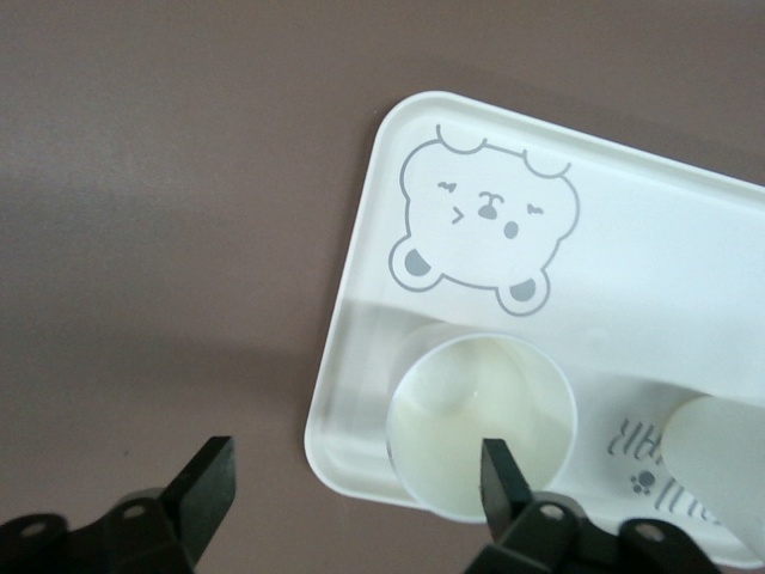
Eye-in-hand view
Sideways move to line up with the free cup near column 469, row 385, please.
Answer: For the free cup near column 469, row 385: 2.2 in to the right.
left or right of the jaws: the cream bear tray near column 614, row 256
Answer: Right, judging by the image.
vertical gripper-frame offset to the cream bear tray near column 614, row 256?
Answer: Nudge it 2.9 in up.
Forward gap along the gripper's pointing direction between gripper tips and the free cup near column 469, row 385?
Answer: 3.7 in from the fingertips.
